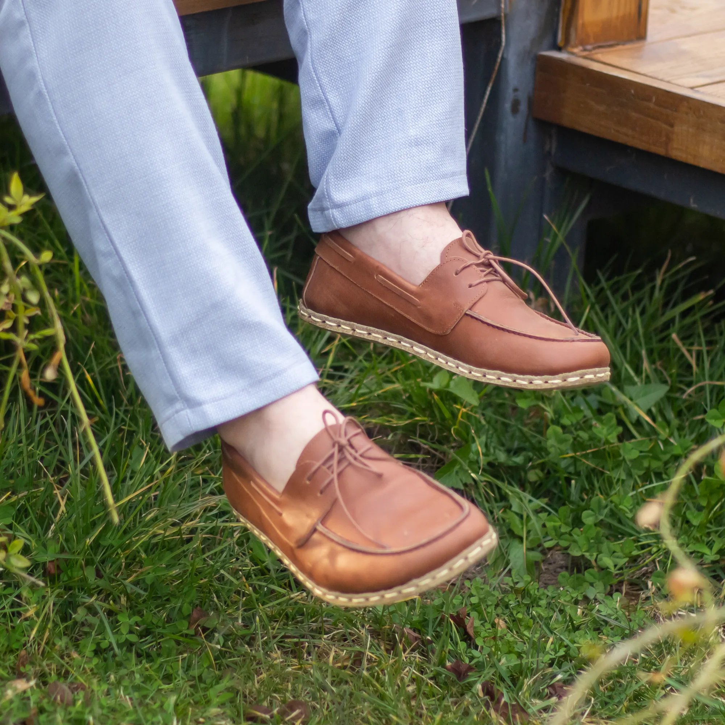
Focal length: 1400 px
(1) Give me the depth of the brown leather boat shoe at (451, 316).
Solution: 120 centimeters
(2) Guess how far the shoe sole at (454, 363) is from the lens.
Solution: 121 centimeters
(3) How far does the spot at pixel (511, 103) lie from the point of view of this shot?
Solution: 158 centimeters
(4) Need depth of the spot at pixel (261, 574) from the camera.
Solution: 128 centimeters
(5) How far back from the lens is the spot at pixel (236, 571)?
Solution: 126 centimeters
